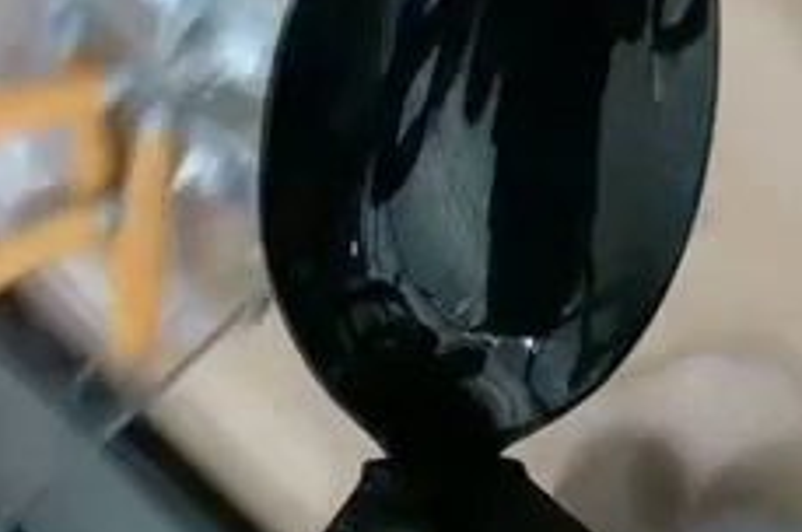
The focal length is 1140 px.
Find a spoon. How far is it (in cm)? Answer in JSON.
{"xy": [495, 54], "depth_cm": 9.0}
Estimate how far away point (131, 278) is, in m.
0.408
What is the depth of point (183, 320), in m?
0.423
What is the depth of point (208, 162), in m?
0.358
